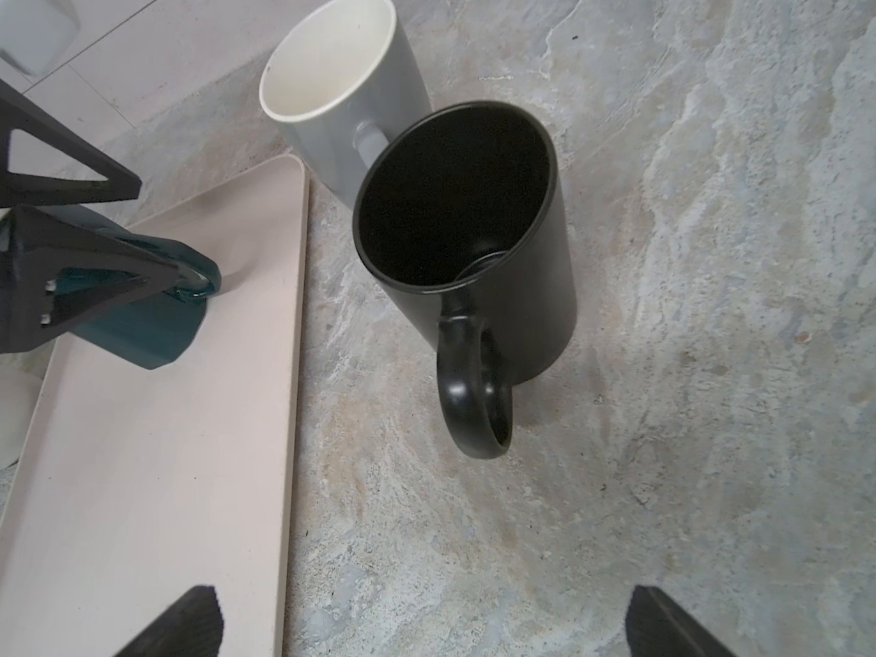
required TCP move to reach the white mug at 329,66 ... Left by 57 millimeters; up by 119 millimeters; forward by 235 millimeters
distance from camera to the black mug at 461,209 ... 220 millimeters
the black mug at 461,209 side relative to gripper (left/right) ... Right
